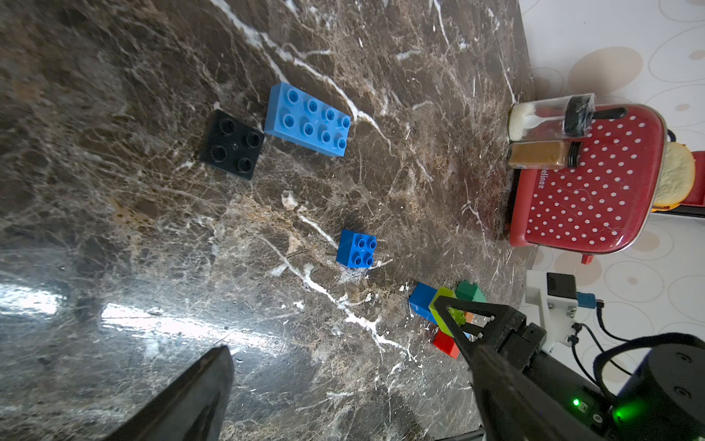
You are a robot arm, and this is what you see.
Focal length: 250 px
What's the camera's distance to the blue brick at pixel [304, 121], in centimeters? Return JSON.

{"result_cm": 18}

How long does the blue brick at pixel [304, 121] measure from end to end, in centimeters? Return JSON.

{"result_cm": 7}

